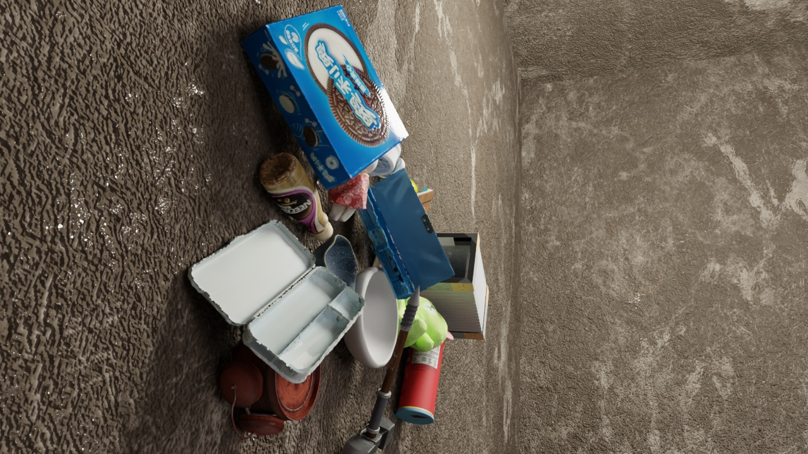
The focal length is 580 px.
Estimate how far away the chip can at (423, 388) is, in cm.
127.6
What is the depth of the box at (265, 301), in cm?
73.5
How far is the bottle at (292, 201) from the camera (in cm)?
85.0
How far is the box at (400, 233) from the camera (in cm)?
105.1
